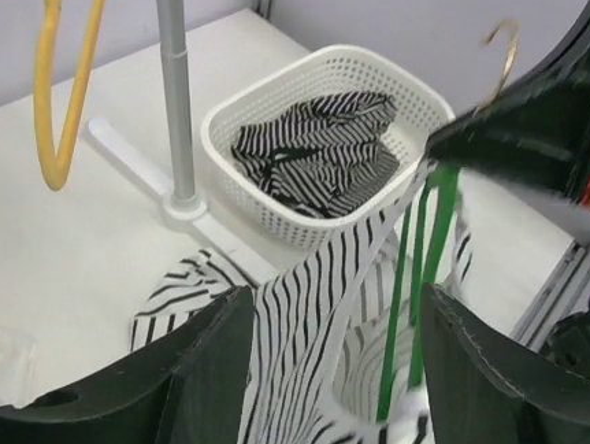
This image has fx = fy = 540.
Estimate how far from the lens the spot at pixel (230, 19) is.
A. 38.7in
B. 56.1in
A

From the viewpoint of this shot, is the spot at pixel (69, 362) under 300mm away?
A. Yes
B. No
B

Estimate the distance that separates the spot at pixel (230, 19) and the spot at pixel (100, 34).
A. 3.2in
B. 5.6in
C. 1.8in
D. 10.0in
D

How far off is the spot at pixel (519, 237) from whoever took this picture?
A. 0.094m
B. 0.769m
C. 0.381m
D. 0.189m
B

